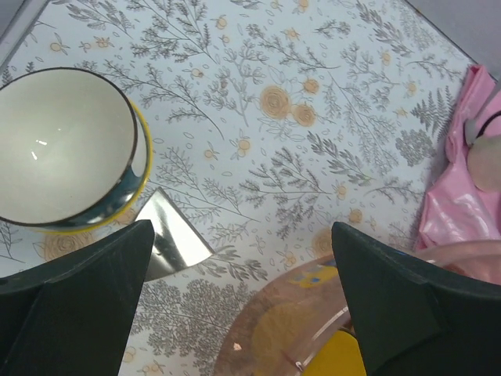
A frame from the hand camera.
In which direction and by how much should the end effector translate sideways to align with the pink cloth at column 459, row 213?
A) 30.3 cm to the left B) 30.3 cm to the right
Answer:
B
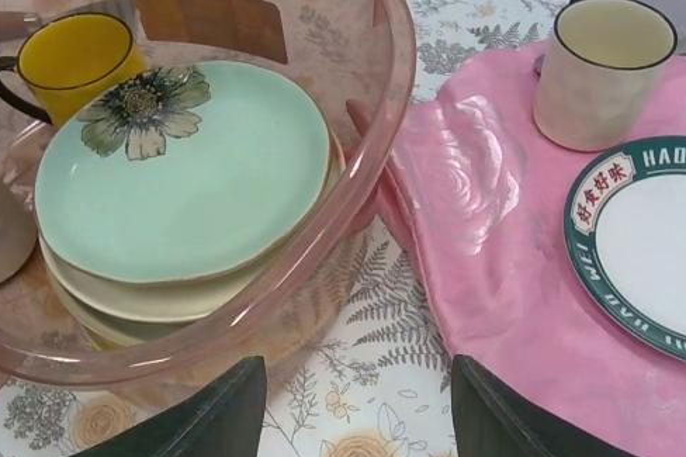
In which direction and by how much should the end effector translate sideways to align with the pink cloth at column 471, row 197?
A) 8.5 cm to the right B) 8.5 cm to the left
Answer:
A
